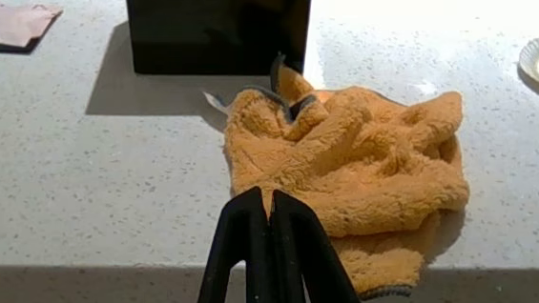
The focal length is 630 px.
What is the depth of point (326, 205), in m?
0.325
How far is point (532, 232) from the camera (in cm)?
35.2
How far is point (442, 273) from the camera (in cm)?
33.2
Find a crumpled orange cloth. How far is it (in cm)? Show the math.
Pixel: (355, 170)
Edge pixels: (228, 166), (465, 204)
Size in the image = sqrt((465 - 228)^2 + (204 - 166)^2) = 240 px
True size ≈ 13.8 cm
Depth = focal length * true size / size in the image = 630 * 13.8 / 240 = 36.2 cm
